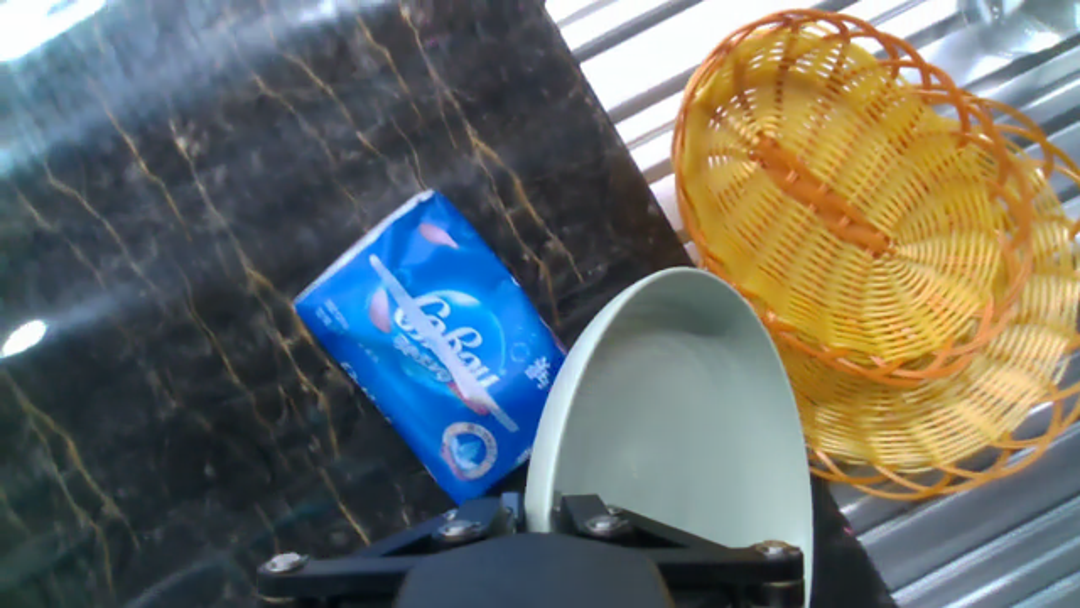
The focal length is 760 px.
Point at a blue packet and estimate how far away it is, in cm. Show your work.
Location: (417, 311)
Endpoints: (377, 405), (519, 285)
Span in the image = sqrt((519 - 377)^2 + (405 - 285)^2) = 186 px
True span ≈ 9.9 cm
Depth = focal length * true span / span in the image = 760 * 9.9 / 186 = 40.5 cm
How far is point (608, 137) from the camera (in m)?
0.442
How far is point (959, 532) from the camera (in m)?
0.447
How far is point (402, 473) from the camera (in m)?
0.440
